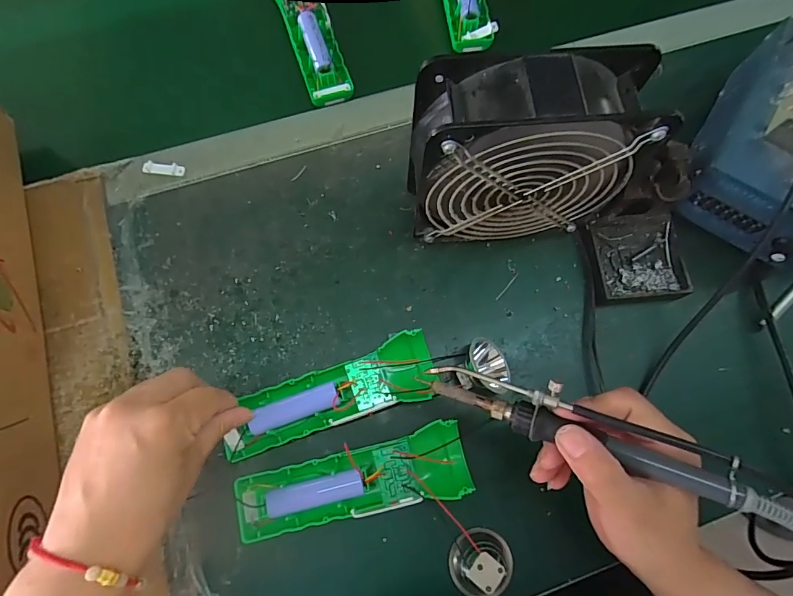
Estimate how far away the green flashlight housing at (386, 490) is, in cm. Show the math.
Edge pixels: (235, 504), (465, 455)
Actual size ~ 16.6 cm
Size in pixels = sqrt((465 - 235)**2 + (504 - 455)**2) = 235 px
Focal length ~ 430 px
Depth = focal length * actual size / size in pixels = 430 * 16.6 / 235 = 30.4 cm
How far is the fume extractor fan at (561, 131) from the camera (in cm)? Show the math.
Edge pixels: (412, 123), (682, 123)
Actual size ~ 19.0 cm
Size in pixels = 682 - 412 = 270 px
Depth = focal length * actual size / size in pixels = 430 * 19.0 / 270 = 30.3 cm
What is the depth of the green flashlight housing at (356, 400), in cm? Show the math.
Edge pixels: (227, 434), (428, 367)
Actual size ~ 15.4 cm
Size in pixels = sqrt((428 - 227)**2 + (434 - 367)**2) = 212 px
Depth = focal length * actual size / size in pixels = 430 * 15.4 / 212 = 31.2 cm
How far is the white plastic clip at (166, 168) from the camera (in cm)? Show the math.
Edge pixels: (142, 166), (185, 170)
Actual size ~ 3.9 cm
Size in pixels = sqrt((185 - 142)**2 + (170 - 166)**2) = 43 px
Depth = focal length * actual size / size in pixels = 430 * 3.9 / 43 = 39.0 cm
